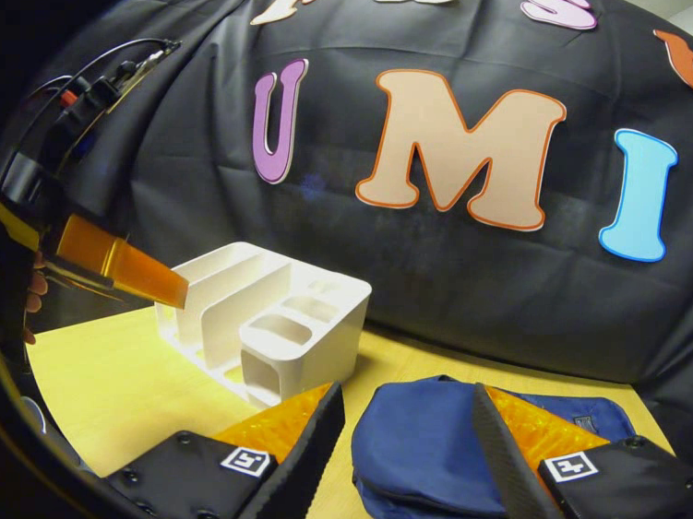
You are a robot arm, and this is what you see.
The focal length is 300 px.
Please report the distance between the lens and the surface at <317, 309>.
0.428 m

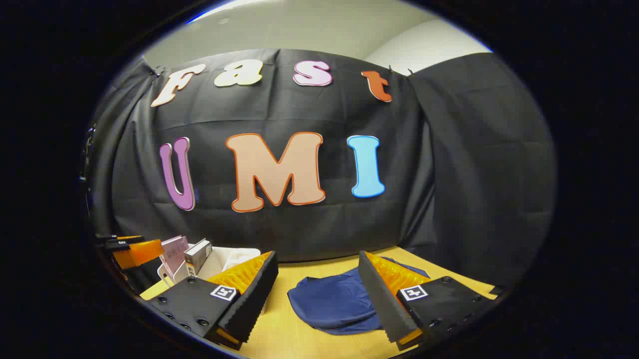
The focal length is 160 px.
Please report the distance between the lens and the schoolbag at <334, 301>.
0.309 m

